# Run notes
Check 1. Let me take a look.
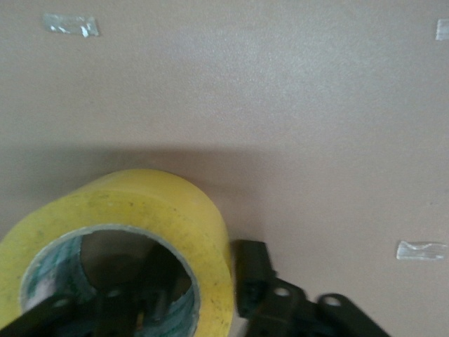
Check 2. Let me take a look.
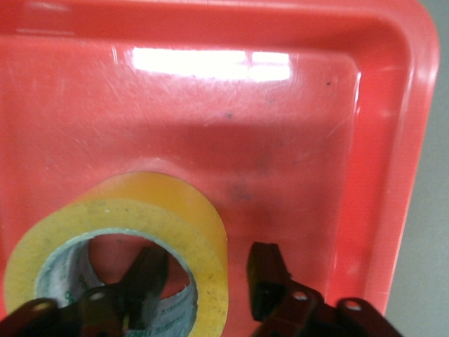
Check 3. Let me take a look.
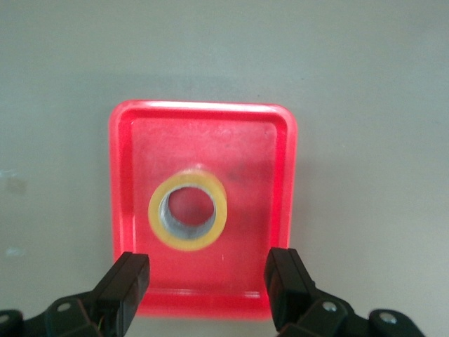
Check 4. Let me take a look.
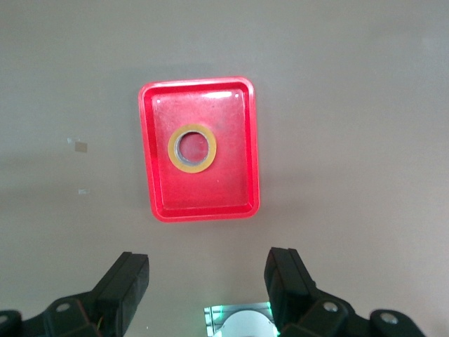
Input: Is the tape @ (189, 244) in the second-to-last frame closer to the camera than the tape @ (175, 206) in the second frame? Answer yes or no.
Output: no
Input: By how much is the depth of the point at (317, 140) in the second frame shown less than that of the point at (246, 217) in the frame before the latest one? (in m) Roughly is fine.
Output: 0.27
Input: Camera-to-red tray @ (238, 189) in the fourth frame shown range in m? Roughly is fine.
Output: 0.68
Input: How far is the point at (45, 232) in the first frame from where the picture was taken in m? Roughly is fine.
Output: 0.11
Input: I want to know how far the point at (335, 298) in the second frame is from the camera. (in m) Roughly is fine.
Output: 0.18
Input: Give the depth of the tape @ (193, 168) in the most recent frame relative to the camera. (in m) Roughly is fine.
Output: 0.63
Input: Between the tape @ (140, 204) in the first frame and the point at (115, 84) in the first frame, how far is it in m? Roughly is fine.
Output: 0.08
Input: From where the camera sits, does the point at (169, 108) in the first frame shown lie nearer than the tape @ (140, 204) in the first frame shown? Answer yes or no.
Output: no
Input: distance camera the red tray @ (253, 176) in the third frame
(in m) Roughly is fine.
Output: 0.42
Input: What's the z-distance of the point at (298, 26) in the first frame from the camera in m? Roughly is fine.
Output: 0.14
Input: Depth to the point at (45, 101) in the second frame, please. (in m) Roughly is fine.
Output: 0.16
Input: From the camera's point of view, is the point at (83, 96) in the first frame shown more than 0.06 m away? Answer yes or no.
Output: yes
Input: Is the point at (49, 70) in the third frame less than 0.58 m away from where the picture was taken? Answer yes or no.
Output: yes
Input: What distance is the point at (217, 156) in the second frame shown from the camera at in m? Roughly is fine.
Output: 0.16
